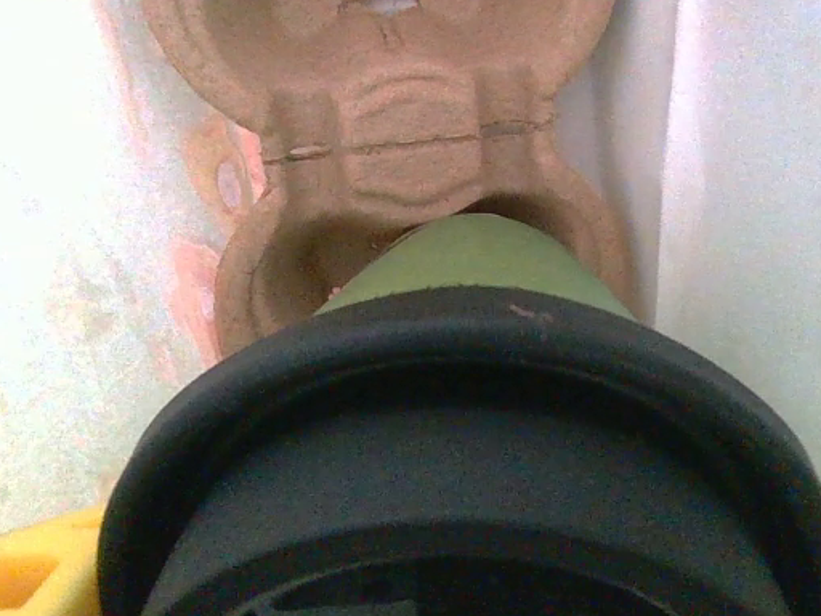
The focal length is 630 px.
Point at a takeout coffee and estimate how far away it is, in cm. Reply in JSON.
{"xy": [473, 509], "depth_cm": 5.4}
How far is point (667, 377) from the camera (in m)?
0.064
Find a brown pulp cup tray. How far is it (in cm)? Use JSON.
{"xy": [379, 109], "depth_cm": 14.8}
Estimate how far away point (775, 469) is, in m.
0.066
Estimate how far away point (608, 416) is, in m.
0.068
